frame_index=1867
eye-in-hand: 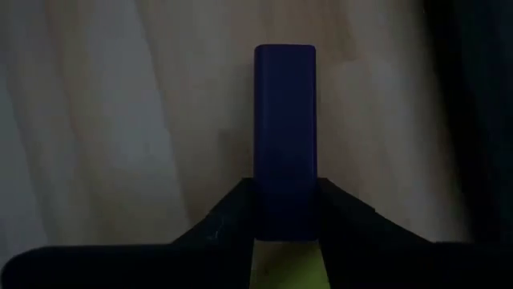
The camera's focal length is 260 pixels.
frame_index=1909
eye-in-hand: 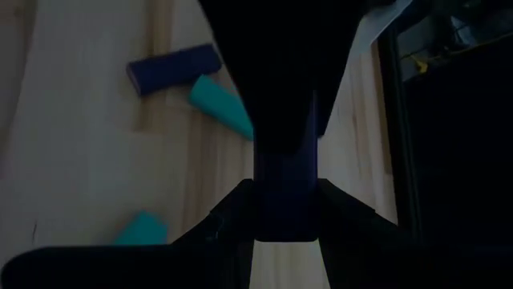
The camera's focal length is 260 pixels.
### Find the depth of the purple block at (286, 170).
94 millimetres

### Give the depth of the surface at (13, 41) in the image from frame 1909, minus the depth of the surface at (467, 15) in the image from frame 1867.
55 millimetres

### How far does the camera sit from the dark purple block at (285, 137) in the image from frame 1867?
95 millimetres

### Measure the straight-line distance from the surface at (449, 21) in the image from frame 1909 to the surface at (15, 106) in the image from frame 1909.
2915 millimetres

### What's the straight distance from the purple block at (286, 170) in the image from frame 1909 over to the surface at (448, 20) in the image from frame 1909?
2895 millimetres

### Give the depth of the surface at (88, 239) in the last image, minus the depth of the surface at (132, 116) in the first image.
58 millimetres

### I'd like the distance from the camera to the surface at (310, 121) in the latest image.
97 millimetres

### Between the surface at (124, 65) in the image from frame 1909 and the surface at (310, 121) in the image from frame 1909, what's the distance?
175 millimetres

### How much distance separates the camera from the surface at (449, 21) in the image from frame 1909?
2204 millimetres

